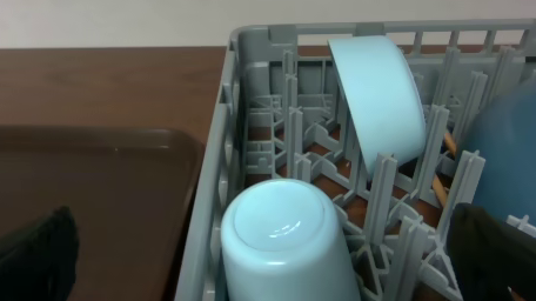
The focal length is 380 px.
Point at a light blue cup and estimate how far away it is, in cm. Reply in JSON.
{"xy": [287, 260], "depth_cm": 15.9}
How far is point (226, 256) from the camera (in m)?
0.174
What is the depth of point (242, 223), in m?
0.181
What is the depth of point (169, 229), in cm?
30.4
